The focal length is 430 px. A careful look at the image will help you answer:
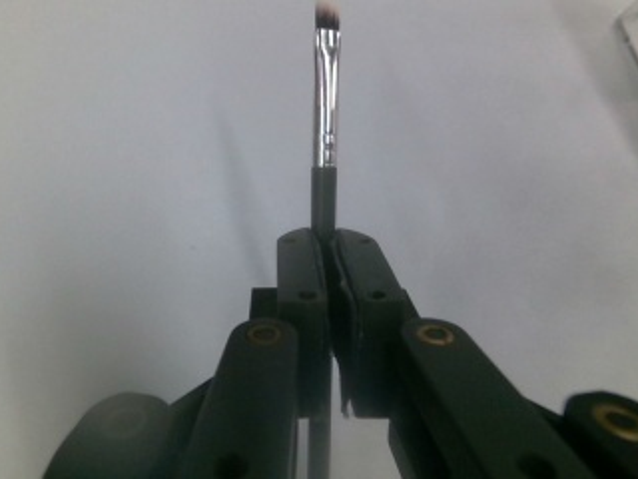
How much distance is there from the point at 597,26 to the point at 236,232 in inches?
7.58

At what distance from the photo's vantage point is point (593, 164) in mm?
192

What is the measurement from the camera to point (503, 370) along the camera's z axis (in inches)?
6.55

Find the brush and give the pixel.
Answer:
[323,120]

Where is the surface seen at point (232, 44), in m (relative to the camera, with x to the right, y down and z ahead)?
(-0.038, -0.085, 0.187)

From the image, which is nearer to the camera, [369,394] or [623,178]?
[369,394]

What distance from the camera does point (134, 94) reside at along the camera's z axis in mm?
176

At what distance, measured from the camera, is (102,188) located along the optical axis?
165mm

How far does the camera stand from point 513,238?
0.589ft

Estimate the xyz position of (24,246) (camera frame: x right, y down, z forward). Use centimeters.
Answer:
(-11.2, 0.3, 15.6)

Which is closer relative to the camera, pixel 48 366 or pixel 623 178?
pixel 48 366

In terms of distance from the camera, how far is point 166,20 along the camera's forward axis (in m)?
0.19

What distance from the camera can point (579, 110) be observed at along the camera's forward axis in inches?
7.80

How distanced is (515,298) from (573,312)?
2.3 cm

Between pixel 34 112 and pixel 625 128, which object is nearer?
pixel 34 112

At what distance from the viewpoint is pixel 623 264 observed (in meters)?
0.18

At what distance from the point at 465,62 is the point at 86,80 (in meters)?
0.17

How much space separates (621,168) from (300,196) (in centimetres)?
13.8
